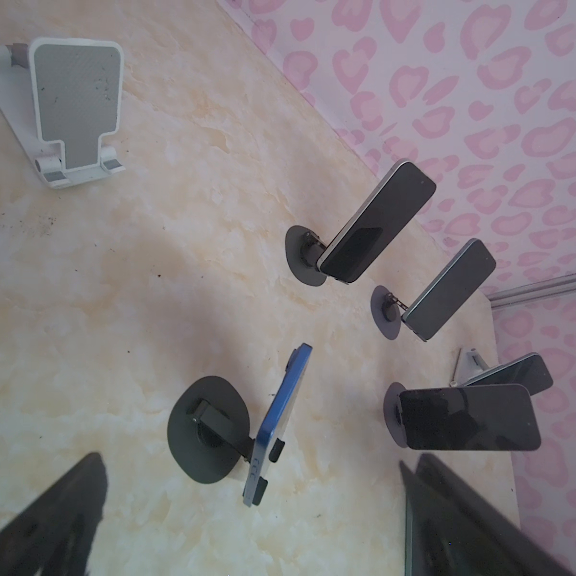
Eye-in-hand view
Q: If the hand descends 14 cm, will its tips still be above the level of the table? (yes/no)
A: yes
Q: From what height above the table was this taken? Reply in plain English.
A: It's 28.7 cm up.
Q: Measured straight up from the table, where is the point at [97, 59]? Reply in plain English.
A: It's 9.2 cm up.
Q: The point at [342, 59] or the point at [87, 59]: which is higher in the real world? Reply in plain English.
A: It's the point at [87, 59].
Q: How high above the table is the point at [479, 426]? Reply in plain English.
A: Its height is 11.0 cm.
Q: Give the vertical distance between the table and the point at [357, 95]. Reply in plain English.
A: It's 5.2 cm up.
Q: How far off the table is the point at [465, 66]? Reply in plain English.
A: It's 19.5 cm up.
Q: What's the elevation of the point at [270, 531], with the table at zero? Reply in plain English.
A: Its height is 0.0 cm.
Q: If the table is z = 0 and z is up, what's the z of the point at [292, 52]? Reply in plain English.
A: It's 1.8 cm up.
